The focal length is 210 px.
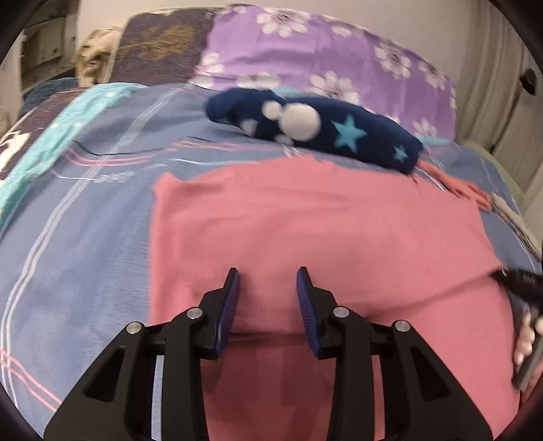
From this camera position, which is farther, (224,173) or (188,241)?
(224,173)

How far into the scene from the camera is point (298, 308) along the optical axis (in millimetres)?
117

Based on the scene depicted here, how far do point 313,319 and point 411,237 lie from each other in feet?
0.52

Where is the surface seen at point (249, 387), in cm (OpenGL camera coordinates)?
(-1.0, -8.6, -8.3)

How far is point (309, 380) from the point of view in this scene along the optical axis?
0.09 meters

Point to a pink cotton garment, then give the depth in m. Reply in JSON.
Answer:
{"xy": [304, 231], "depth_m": 0.160}

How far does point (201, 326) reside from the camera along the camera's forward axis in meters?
0.07

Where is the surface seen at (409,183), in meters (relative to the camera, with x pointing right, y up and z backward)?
(0.204, 0.056, -0.252)

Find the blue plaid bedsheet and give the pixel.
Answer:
(85, 243)

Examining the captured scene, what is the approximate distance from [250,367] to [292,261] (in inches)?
2.96

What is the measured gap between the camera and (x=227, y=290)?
0.10 meters

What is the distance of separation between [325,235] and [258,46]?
2.962ft

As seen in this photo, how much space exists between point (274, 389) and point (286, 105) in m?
0.33

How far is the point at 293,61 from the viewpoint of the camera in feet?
2.26

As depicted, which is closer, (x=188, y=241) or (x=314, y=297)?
(x=314, y=297)

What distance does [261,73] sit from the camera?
2.266 feet

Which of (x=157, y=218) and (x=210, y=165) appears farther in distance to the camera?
(x=210, y=165)

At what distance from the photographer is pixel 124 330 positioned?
0.204 feet

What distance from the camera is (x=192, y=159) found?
0.741ft
